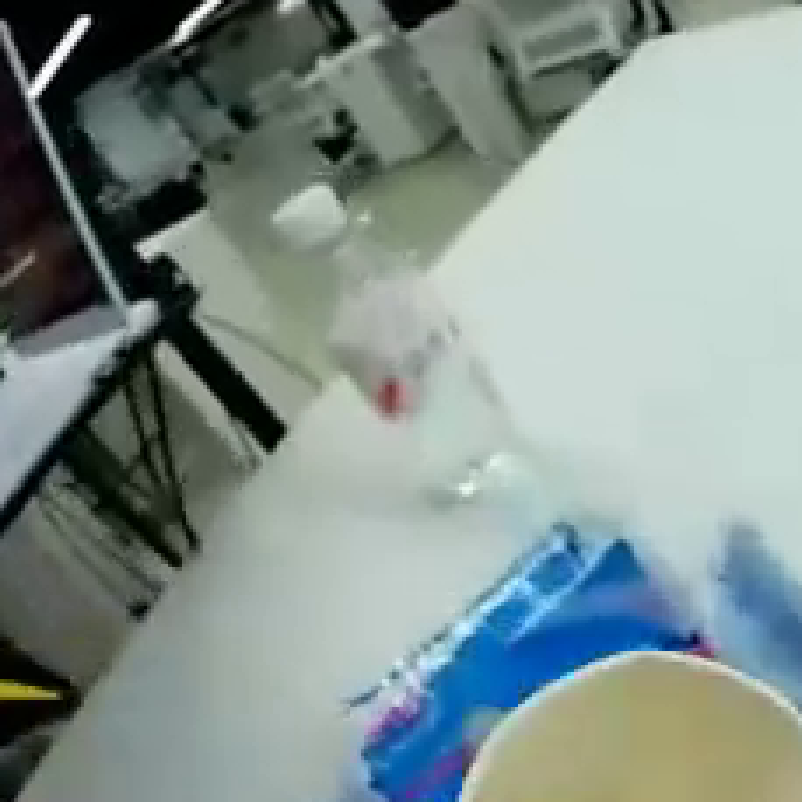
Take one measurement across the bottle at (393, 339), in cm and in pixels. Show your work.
Actual span ≈ 5.6 cm
Edge pixels: (346, 369), (444, 309)
Span in the image = √((444 - 346)² + (369 - 309)²) = 115 px
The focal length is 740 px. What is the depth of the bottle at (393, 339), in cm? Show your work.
Distance from the camera = focal length · actual span / span in the image = 740 · 5.6 / 115 = 36.0 cm
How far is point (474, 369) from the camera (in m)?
0.375
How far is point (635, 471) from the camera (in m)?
0.352
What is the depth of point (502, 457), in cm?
40.0
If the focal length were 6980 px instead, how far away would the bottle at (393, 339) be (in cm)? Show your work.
Distance from the camera = focal length · actual span / span in the image = 6980 · 5.6 / 115 = 339.9 cm
